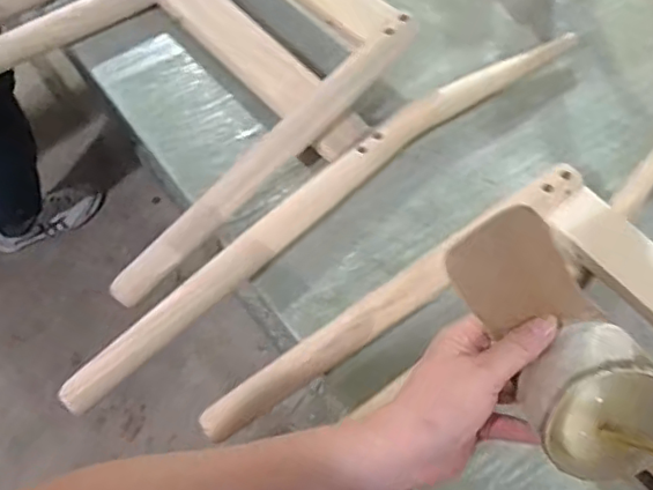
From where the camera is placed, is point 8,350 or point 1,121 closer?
point 1,121

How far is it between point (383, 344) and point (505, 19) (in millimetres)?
477

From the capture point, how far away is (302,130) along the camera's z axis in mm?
683

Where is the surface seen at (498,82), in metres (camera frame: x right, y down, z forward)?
(0.202, -0.190, 0.765)

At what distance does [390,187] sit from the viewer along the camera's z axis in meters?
0.712

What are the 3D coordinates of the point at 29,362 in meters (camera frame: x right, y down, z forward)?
(-0.613, 0.242, 1.387)

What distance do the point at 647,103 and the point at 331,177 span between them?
15.83 inches

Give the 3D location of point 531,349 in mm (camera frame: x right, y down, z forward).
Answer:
(119, 61, 377)

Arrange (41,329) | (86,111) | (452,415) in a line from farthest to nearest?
(86,111) → (41,329) → (452,415)

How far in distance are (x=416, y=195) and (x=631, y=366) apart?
38.3cm

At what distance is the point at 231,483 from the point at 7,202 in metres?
1.264

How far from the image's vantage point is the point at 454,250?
0.372 m

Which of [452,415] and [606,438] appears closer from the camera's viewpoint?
[452,415]

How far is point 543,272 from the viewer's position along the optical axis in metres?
0.377

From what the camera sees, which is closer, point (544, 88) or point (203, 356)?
point (544, 88)

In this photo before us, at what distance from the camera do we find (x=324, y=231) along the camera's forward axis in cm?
67.6

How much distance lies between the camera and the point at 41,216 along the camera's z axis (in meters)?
1.506

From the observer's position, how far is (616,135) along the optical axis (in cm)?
74.4

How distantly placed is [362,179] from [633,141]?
0.320 metres

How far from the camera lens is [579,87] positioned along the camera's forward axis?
774mm

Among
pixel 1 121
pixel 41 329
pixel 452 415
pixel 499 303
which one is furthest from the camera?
pixel 41 329

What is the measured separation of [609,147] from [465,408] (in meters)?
0.497

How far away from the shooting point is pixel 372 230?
687mm
